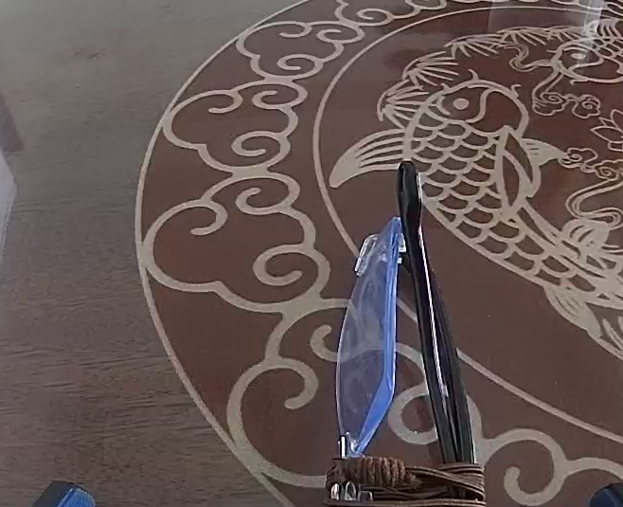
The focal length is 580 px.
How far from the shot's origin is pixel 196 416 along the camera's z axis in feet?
0.43

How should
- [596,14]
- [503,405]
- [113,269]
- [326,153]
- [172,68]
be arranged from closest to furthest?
[503,405], [113,269], [326,153], [172,68], [596,14]

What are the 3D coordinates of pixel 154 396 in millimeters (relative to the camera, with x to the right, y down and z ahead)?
(-38, 34, 136)

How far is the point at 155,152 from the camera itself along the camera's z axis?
198mm

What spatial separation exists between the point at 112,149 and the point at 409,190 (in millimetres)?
107

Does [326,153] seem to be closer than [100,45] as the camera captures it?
Yes

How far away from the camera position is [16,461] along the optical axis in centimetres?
12.5

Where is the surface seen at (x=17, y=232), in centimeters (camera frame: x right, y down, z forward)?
(-9.7, -0.9, 17.8)

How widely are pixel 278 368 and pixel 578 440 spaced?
0.243 ft

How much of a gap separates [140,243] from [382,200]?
7.3 centimetres

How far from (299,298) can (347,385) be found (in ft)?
0.10

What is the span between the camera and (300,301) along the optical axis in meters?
0.15

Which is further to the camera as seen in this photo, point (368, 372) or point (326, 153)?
point (326, 153)

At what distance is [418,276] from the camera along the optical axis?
154mm

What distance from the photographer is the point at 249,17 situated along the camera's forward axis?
0.873ft

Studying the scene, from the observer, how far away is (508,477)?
117 mm

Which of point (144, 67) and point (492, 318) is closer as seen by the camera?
point (492, 318)

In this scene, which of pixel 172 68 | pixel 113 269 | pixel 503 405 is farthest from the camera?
pixel 172 68

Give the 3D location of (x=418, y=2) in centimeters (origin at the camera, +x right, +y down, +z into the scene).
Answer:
(5.1, -12.7, 27.2)

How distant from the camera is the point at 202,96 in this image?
0.22m

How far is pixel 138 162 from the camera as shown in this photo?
0.642 feet

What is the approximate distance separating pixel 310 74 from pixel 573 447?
16.8 centimetres
